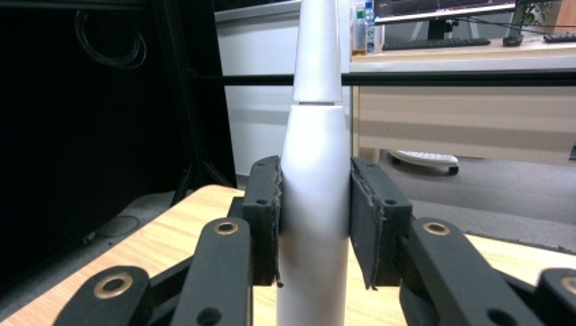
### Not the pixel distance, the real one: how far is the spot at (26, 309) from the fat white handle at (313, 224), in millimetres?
~410mm

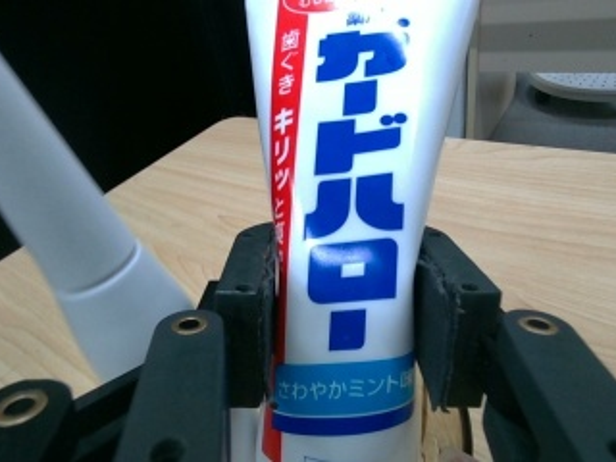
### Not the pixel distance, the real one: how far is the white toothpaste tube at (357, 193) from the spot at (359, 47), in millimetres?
~31mm

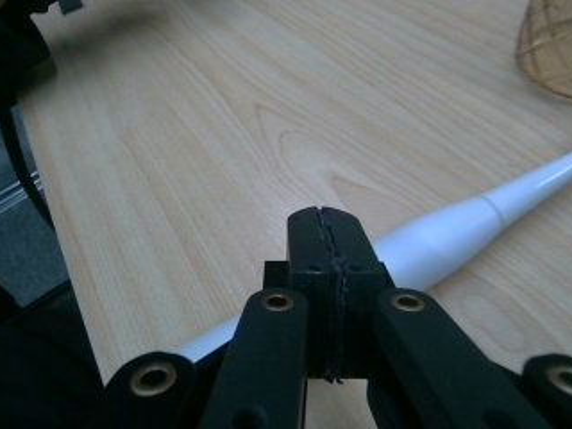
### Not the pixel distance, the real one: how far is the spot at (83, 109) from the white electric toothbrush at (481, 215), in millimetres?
~248mm

